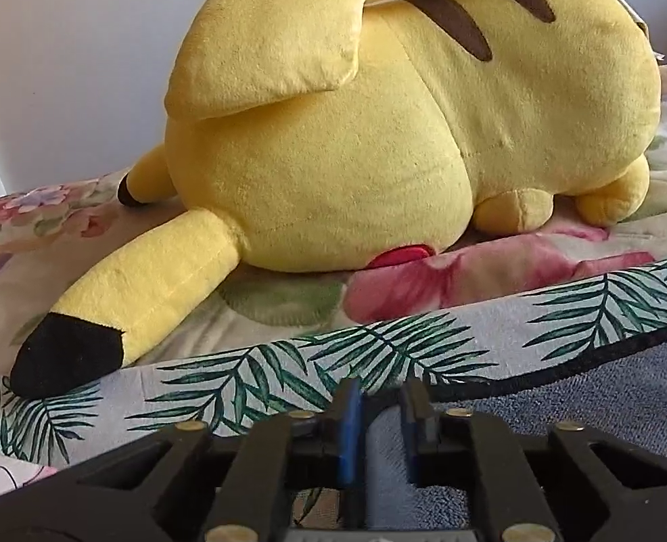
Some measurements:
**What is the depth value of the big yellow plush toy located at x=412, y=110, in mm?**
About 292 mm

